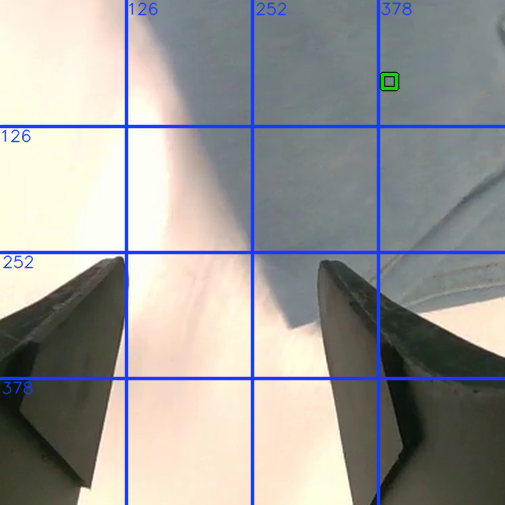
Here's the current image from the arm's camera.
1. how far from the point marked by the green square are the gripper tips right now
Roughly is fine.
Approx. 0.12 m.
